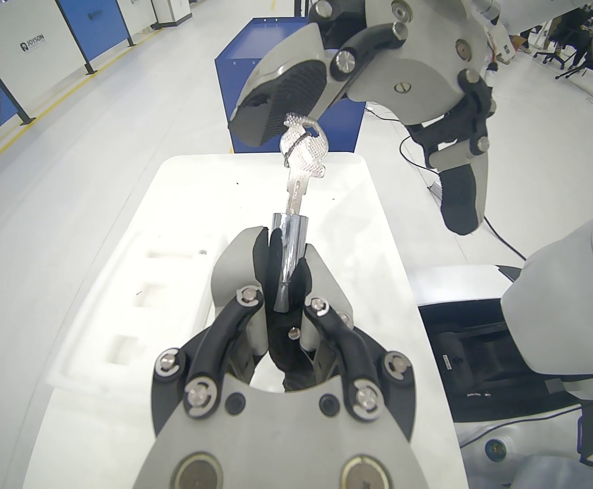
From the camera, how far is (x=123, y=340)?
33.4 cm

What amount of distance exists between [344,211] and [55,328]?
4.508 ft

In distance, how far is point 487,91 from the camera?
0.323 ft

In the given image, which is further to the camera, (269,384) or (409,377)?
(269,384)

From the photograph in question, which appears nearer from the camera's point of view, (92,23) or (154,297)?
(154,297)

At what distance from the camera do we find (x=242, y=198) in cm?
55.5

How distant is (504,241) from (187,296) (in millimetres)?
1679

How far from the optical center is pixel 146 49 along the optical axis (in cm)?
361.1

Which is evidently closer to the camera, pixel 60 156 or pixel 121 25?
pixel 60 156

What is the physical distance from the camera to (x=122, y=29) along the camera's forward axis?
347.9 cm

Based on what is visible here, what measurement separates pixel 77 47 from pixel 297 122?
483.9 cm

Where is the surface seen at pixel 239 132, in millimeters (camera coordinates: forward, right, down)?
(118, -24, -63)

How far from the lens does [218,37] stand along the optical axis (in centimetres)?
381.4

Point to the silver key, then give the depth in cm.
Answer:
[303, 151], 11.0 cm

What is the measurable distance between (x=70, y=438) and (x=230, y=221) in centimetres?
44.8

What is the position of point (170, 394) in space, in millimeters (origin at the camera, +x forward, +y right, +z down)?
(61, -32, 42)

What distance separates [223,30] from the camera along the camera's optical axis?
4106 millimetres

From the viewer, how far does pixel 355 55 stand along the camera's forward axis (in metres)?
0.087

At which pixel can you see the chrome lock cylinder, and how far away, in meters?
(289, 260), 0.109 meters
